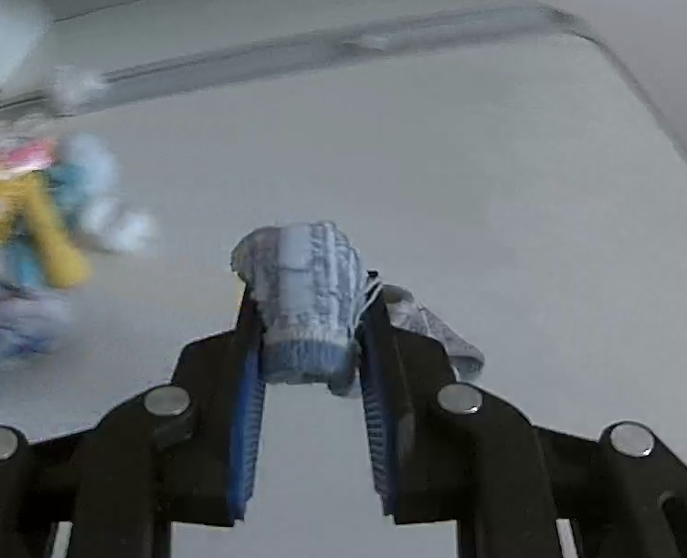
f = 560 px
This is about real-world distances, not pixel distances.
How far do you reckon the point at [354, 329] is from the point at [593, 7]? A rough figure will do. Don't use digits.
Sixty-four centimetres
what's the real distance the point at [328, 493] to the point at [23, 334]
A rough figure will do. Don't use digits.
Fourteen centimetres
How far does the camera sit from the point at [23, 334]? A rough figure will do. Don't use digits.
Twenty-two centimetres
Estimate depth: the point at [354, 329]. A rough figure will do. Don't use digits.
Ten centimetres
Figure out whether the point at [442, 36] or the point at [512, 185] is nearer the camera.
The point at [512, 185]
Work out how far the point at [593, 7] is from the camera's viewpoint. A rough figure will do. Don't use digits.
Fifty-seven centimetres
